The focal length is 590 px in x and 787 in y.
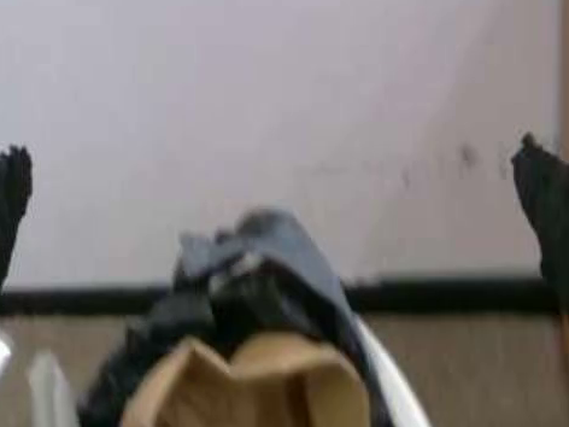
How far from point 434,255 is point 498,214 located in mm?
95

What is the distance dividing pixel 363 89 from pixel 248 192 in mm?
208

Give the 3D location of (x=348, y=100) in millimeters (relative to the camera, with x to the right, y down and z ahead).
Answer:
(80, -108, 759)

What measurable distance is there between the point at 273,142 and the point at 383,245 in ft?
0.639

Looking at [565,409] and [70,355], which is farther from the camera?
[70,355]

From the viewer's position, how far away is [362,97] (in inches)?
29.71

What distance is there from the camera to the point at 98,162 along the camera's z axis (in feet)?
2.900

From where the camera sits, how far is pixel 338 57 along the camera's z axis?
0.733 metres

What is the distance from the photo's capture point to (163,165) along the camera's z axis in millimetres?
863

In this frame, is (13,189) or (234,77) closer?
(13,189)

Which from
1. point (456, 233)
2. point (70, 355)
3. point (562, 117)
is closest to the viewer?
point (562, 117)

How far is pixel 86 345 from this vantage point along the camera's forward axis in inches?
38.79

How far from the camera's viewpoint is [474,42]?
69.7cm

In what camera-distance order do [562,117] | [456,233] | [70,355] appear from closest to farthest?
[562,117] < [456,233] < [70,355]

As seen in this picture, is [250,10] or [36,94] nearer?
[250,10]

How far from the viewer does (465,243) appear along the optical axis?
2.728ft

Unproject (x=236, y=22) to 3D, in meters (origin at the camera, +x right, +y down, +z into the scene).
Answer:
(-0.061, -0.181, 0.734)

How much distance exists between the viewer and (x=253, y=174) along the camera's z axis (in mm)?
840

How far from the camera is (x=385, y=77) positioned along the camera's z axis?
73.7 centimetres

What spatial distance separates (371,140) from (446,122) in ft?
0.305

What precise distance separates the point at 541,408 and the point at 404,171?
26.7 cm

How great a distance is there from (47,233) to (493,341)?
0.707 m

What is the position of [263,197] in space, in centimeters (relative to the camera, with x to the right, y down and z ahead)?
(-3.3, -1.8, 86.0)
